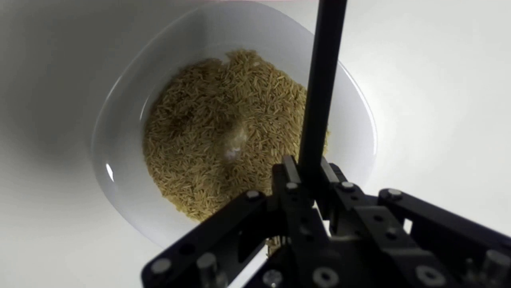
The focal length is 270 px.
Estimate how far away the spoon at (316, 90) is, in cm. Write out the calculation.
Physical size ~ 1.2 cm
Endpoints: (307, 89), (332, 92)
Apparent size = sqrt((332 - 307)**2 + (92 - 89)**2) = 25 px
Depth = focal length * physical size / apparent size = 270 * 1.2 / 25 = 13.0 cm
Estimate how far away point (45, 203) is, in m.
0.249
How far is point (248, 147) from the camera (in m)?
0.239
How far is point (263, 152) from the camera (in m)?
0.240
